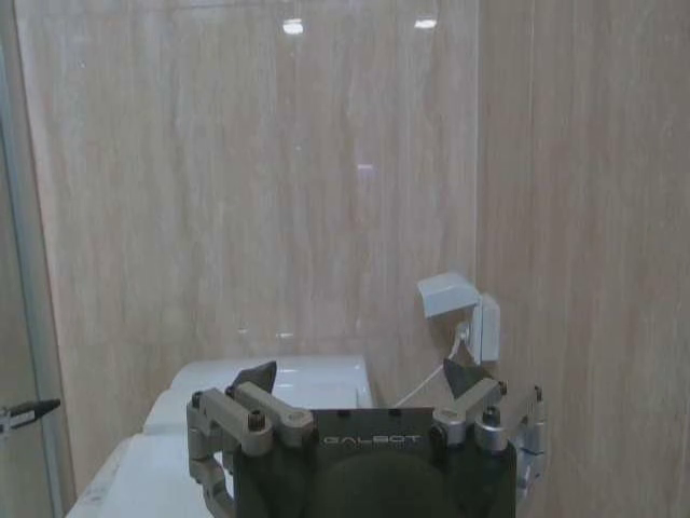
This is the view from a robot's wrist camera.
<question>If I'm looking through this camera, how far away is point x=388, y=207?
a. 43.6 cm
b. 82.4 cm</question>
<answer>b</answer>
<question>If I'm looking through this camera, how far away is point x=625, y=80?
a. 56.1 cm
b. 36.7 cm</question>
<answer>b</answer>
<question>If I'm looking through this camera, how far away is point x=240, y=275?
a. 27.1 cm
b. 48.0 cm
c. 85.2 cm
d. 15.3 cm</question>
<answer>c</answer>
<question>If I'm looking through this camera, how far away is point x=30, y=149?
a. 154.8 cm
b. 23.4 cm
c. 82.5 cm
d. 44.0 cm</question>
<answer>c</answer>
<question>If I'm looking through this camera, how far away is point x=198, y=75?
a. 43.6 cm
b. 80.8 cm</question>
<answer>b</answer>
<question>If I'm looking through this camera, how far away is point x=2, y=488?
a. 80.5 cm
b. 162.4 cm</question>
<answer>a</answer>
